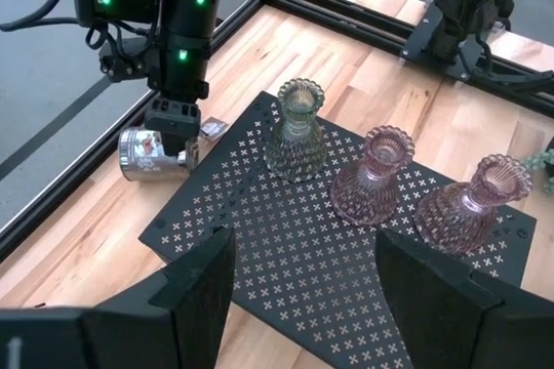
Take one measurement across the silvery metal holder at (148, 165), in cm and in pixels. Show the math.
True span ≈ 10.3 cm
Opposite edges: (118, 154), (198, 154)
Apparent span = 198 − 118 = 80 px
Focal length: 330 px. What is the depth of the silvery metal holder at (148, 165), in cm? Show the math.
Depth = focal length × true span / apparent span = 330 × 10.3 / 80 = 42.5 cm
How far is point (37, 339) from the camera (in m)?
0.04
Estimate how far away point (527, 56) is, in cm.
62.5
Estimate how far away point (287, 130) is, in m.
0.31
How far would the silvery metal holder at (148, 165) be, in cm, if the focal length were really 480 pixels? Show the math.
Depth = focal length × true span / apparent span = 480 × 10.3 / 80 = 61.8 cm
